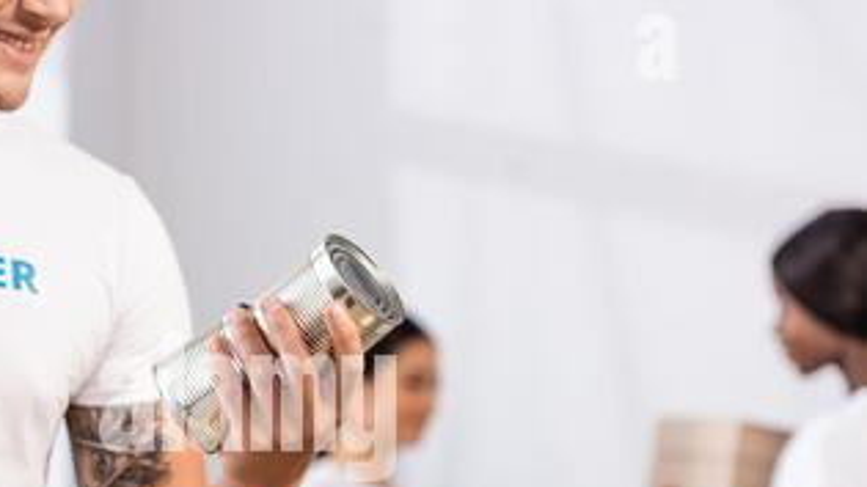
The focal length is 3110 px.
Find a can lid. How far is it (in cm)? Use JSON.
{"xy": [359, 279], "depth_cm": 238.3}
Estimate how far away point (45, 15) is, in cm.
262.2
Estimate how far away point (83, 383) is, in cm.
274.0
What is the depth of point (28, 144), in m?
2.81
